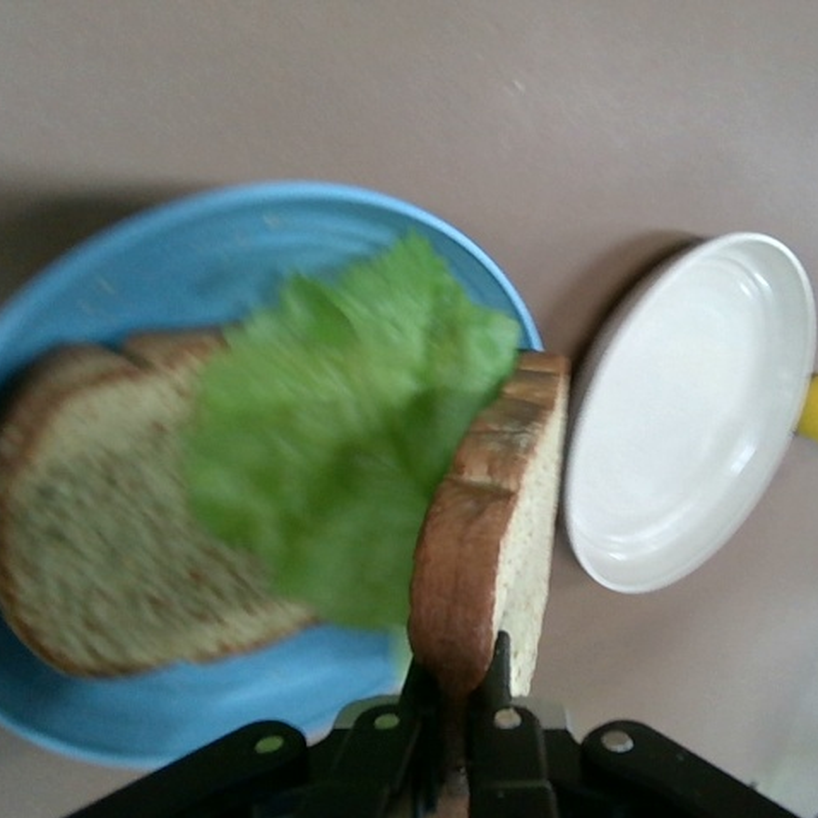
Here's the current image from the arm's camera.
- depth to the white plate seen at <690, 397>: 37.5 cm
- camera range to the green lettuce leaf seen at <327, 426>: 18.0 cm
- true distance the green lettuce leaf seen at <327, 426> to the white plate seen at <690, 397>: 24.8 cm
